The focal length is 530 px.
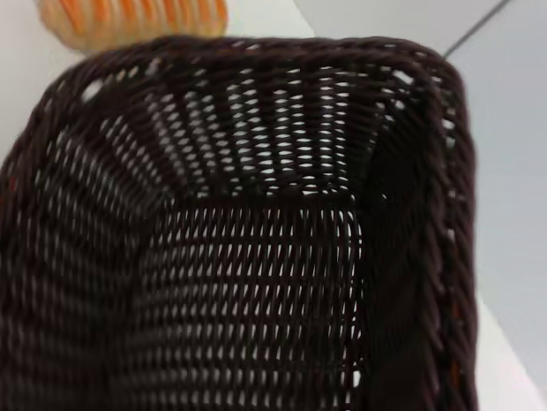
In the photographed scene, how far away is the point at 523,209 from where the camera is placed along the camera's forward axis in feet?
1.431

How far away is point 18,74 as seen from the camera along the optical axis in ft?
1.270

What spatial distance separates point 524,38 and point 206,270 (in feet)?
0.927

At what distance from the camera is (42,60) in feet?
1.317

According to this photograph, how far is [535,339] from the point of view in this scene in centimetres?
46.1

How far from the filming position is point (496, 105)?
16.71 inches

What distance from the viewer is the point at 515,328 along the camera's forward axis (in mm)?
473

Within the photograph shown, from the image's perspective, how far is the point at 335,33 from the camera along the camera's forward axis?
20.03 inches

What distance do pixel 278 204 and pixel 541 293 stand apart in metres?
0.244

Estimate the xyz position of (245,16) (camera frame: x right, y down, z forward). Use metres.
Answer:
(-0.025, -0.173, 0.493)

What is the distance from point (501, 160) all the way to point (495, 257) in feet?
0.290

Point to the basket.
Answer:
[254,258]

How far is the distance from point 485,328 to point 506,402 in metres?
0.063

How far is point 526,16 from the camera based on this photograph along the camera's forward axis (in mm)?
385

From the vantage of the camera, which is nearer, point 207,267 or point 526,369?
point 207,267

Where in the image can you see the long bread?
[131, 15]

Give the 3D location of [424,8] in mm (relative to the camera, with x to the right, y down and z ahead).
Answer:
(122, -159, 434)
